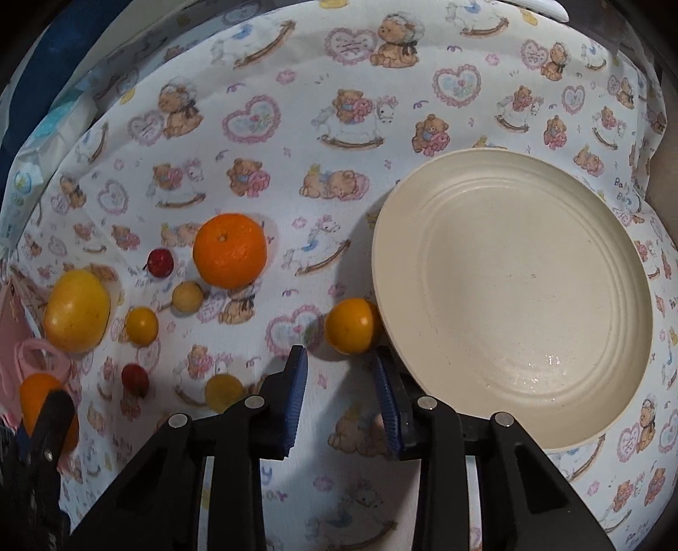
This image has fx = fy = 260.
- Which is at a greater distance from the camera, the point at 347,433 or the point at 151,338?
- the point at 151,338
- The point at 300,482 or the point at 463,281, which one's closer?
- the point at 300,482
- How far off is the small yellow-orange fruit at 352,325 from the point at 151,338?
- around 15.9 centimeters
- i need the depth for the point at 150,112
- around 10.0 centimeters
- What's the distance from my viewpoint to the small yellow-orange fruit at 352,325?
- around 11.5 centimeters
- Tell me if the cream plate at 513,293 is farther away than the point at 166,346. Reply YES or NO.
- NO
- Where along the depth axis is the point at 291,343, counting from the camera?
- around 14.4 centimeters
